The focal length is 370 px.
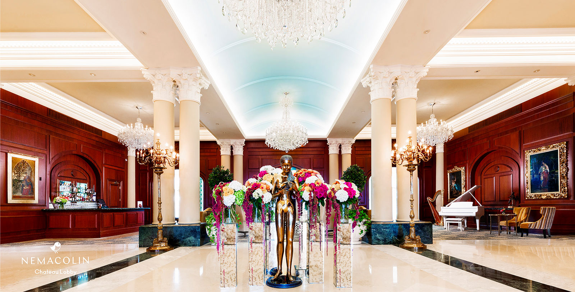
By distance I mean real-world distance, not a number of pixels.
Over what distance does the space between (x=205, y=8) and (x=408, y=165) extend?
4.93m

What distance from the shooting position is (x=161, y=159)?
733 cm

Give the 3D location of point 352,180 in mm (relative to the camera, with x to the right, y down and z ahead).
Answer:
(2001, 1058, 11406)

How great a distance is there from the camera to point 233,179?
599 inches

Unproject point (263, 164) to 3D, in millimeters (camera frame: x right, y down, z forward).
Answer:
(-1170, 902, 17938)

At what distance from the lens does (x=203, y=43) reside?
784 cm

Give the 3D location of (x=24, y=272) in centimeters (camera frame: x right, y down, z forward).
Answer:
(-369, 177, 521)

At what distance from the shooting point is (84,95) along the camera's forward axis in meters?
11.5

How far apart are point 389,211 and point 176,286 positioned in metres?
5.12

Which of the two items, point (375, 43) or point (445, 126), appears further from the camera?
point (445, 126)

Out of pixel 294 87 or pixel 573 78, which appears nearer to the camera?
pixel 573 78

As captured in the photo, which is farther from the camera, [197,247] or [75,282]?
[197,247]

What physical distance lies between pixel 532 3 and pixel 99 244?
413 inches

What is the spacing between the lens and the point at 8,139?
32.2 feet

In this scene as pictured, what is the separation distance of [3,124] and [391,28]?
9.82 m

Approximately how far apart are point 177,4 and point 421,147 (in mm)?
5221

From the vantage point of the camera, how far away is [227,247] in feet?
13.5

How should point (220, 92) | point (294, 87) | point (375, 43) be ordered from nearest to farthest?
point (375, 43)
point (220, 92)
point (294, 87)

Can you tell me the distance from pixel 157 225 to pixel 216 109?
194 inches

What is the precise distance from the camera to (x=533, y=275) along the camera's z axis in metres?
4.70

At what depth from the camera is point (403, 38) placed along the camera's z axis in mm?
6672

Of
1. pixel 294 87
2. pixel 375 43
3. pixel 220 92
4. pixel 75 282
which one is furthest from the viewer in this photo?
pixel 294 87

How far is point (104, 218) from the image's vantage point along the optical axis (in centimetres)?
1108
